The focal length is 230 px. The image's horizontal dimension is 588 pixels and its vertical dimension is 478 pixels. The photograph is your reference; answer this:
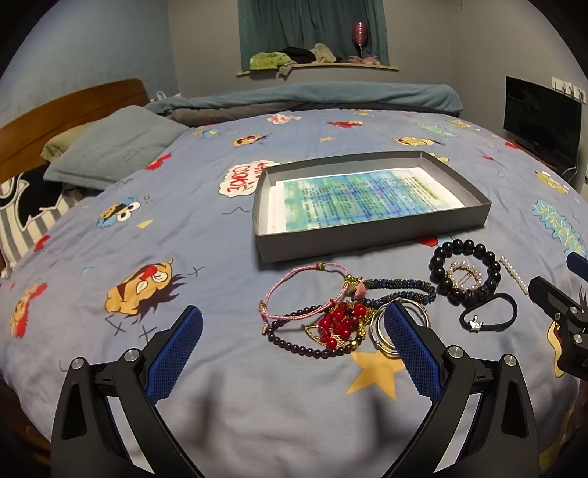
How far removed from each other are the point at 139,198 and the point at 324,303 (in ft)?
1.50

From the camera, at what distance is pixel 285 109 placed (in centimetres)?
101.6

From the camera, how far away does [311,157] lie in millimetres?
460

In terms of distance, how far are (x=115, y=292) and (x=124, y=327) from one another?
0.178 feet

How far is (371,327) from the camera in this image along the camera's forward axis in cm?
16.1

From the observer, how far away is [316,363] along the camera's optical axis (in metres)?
0.15

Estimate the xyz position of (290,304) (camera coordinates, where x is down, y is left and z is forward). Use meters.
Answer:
(0.053, 0.003, 0.192)

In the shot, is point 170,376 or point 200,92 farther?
point 200,92

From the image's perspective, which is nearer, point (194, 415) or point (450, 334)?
point (194, 415)

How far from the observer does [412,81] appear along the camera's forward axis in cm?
168.4

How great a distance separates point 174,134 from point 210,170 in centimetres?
64.3

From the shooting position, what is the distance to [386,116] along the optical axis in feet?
2.63

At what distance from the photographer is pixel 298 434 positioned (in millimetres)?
105

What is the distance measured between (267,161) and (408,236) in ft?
1.14

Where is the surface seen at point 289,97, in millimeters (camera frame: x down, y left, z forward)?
(-738, 23, 982)

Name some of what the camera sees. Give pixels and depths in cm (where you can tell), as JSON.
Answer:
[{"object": "wooden headboard", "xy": [66, 103]}, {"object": "shallow grey box", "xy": [368, 241], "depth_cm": 22.3}]

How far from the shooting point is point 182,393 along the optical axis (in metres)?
0.13

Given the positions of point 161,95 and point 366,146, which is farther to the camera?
point 161,95
